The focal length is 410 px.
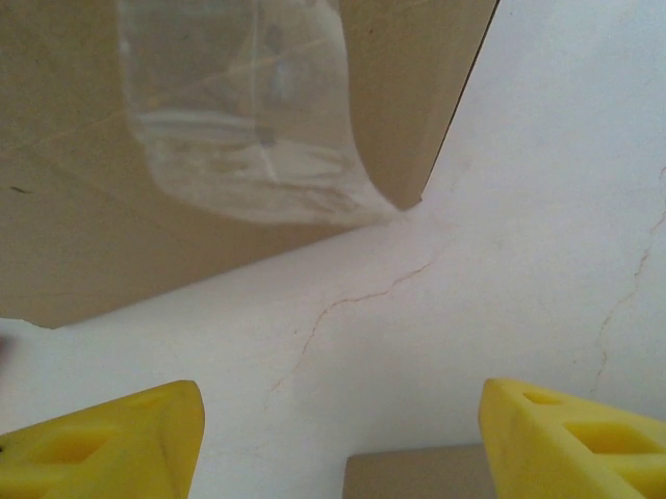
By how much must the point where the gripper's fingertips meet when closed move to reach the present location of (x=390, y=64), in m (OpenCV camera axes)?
(0.013, -0.083, 0.012)

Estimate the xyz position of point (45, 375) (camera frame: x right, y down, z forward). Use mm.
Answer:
(-172, 76, 242)

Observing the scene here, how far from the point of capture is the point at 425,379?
0.228 metres

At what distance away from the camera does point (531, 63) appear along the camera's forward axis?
26.3cm

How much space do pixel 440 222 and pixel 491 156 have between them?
0.177 feet

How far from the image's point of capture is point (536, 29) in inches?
10.55

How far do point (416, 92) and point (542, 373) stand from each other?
0.590 feet

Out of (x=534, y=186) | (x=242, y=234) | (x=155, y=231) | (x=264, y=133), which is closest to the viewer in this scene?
(x=264, y=133)

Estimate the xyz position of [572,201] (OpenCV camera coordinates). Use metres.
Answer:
(0.144, -0.029, 0.244)

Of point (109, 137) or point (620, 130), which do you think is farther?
point (620, 130)

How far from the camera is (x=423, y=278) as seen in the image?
0.240 m

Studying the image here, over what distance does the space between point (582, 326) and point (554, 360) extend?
2.5cm

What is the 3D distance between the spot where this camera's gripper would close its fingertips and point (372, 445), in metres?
0.150

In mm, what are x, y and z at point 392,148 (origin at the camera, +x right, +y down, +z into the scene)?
(23, -38, 156)

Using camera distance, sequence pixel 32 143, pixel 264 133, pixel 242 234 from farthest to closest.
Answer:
pixel 242 234
pixel 264 133
pixel 32 143

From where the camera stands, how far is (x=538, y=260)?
0.238 metres

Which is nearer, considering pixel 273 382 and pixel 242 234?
pixel 242 234

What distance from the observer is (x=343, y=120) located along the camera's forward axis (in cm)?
12.3

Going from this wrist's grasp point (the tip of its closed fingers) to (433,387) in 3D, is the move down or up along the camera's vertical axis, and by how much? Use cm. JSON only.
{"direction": "down", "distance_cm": 4.2}

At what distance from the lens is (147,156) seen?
0.349 feet

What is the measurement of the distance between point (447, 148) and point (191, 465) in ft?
0.735

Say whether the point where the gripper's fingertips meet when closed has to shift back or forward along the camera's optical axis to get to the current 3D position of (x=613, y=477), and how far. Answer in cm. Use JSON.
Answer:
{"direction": "back", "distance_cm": 3.9}

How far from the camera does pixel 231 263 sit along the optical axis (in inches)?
9.06

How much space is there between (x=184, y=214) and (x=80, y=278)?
6.6cm

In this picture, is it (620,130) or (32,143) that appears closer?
(32,143)

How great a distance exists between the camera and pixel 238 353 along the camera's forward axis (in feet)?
0.779

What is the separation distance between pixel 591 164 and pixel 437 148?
0.435 ft
